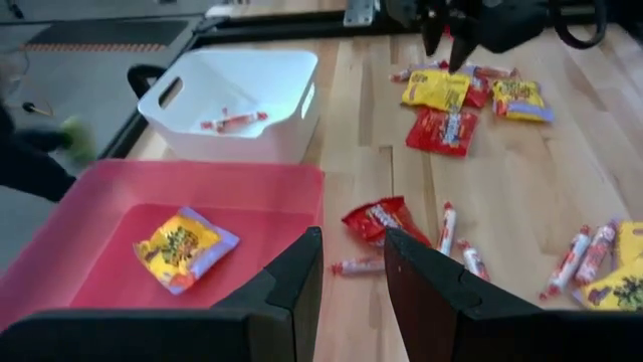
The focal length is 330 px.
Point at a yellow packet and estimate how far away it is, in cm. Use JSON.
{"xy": [436, 88], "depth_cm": 44.2}
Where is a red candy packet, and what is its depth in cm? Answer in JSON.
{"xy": [383, 214], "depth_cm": 31.9}
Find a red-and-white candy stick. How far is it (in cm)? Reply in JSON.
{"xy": [561, 276], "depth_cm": 27.1}
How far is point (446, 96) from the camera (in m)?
0.434
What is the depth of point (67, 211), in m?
0.322
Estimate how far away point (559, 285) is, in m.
0.267
